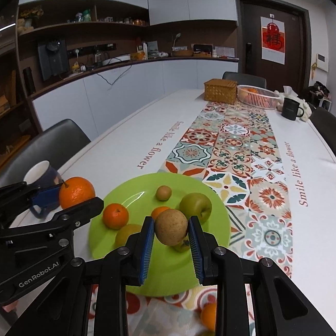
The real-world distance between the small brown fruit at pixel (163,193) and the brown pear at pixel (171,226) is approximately 6.5 in.
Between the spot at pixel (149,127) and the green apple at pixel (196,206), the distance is 15.6 in.
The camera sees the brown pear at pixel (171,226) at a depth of 4.1 in.
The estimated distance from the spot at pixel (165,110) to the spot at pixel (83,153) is 15.8 in.
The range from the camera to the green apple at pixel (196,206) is 8.5 in.
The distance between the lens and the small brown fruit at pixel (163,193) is 10.7 in.
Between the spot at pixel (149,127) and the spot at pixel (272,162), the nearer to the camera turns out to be the spot at pixel (272,162).
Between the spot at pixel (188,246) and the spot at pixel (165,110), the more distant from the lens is the spot at pixel (165,110).
